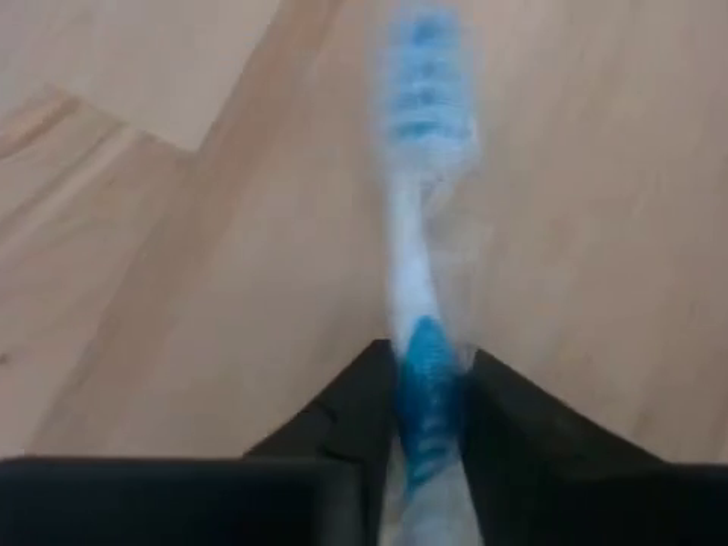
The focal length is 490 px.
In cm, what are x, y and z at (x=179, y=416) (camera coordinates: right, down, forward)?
(-3.9, 3.1, 10.6)

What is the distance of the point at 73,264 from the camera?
110mm

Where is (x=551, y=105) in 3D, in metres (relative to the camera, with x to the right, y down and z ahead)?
(0.043, -0.039, 0.111)

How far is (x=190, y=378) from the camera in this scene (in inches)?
4.20

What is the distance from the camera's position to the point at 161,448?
10.5 cm

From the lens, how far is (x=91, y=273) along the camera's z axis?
110 mm

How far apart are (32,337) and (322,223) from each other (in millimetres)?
67

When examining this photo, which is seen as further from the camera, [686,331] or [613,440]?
[686,331]

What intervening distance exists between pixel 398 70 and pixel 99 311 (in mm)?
85

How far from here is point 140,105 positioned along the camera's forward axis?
114 millimetres

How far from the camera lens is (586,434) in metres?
0.063

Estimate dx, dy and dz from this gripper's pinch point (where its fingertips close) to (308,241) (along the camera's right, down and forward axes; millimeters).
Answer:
(-27, -26, 1)

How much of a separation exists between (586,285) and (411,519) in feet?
0.205

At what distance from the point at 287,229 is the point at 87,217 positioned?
0.146 feet

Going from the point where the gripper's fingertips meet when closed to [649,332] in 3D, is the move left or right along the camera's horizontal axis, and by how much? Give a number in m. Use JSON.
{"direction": "right", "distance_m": 0.048}

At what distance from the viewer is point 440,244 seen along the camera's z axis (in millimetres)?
108

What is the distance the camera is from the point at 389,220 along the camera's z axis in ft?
0.358

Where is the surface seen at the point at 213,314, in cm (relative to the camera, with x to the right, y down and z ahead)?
(-3.3, 0.9, 10.8)

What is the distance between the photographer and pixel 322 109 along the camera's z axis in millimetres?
112

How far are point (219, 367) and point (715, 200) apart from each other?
0.117 m

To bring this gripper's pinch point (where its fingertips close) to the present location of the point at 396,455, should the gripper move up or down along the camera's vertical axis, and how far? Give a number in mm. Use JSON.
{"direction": "down", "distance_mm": 19}

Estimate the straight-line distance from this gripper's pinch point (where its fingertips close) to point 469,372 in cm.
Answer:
1.9

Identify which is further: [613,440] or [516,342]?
[516,342]

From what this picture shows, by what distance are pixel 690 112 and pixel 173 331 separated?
127 millimetres
